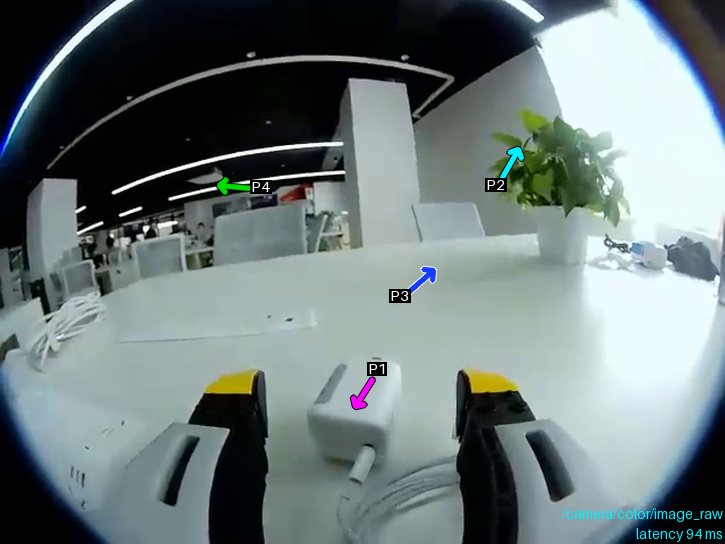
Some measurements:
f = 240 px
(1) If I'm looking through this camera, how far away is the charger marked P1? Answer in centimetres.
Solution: 9.2 centimeters.
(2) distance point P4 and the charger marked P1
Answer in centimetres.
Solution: 500.8 centimeters.
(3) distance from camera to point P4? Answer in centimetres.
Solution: 390.9 centimeters.
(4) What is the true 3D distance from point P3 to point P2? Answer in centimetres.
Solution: 33.6 centimeters.
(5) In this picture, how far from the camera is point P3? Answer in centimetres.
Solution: 49.7 centimeters.
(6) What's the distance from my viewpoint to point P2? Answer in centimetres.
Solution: 37.9 centimeters.
